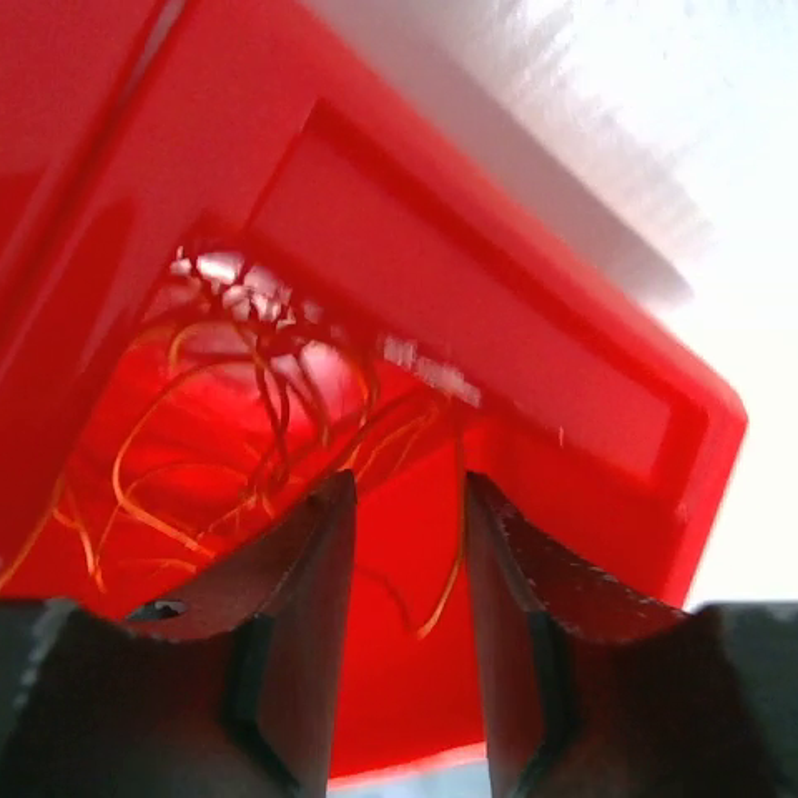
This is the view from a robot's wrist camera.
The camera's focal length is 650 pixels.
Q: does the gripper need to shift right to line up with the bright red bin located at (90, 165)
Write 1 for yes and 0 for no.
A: 0
